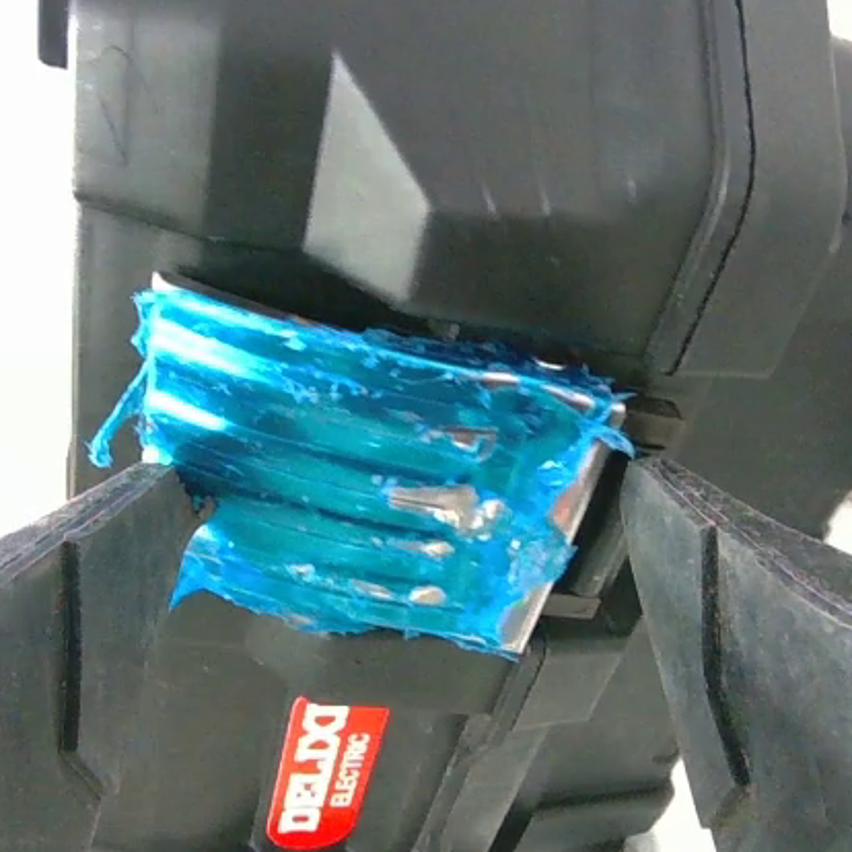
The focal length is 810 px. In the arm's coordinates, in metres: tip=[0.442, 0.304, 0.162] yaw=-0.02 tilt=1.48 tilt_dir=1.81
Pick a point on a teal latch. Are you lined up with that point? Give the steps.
Teal latch: at (379, 462)
Where the gripper would land if lowered vertically: (402, 479)
Gap right in the picture: about 0.001 m
Gap up in the picture: about 0.003 m
Picture right, in the arm's axes = (cos(yaw), sin(yaw)) = (cos(-0.02), sin(-0.02)) = (1.000, -0.020)
Picture up, in the arm's axes = (-sin(yaw), cos(yaw)) = (0.020, 1.000)
Move = gap right * picture right + gap up * picture up = 0.001 * (1.000, -0.020) + 0.003 * (0.020, 1.000) = (0.001, 0.003) m
Target = tip + move = (0.442, 0.304) + (0.001, 0.003) = (0.443, 0.307) m
Distance to move = sqrt(0.001^2 + 0.003^2) = 0.003 m
Lined up (within 0.02 m)? 0.003 < 0.02, so yes
